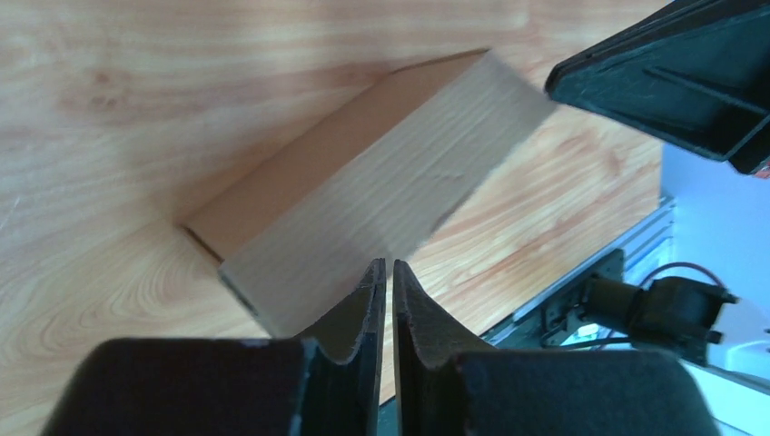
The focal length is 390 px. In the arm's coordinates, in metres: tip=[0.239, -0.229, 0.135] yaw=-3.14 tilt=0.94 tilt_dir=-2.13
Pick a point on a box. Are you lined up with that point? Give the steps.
Box: at (349, 199)
Spot straight below the gripper: (271, 224)
Offset right in the picture ~ -0.002 m
Offset up in the picture ~ 0.024 m
Picture right, in the arm's axes = (cos(yaw), sin(yaw)) = (cos(-3.14), sin(-3.14)) = (-1.000, -0.002)
Picture up, in the arm's axes = (-sin(yaw), cos(yaw)) = (0.002, -1.000)
Move = offset right * picture right + offset up * picture up = -0.002 * (-1.000, -0.002) + 0.024 * (0.002, -1.000) = (0.002, -0.024) m
Target = tip + move = (0.239, -0.229) + (0.002, -0.024) = (0.241, -0.253) m
Distance to move = sqrt(0.002**2 + (-0.024)**2) = 0.024 m
Lined up (within 0.02 m)? 0.024 >= 0.02, so no
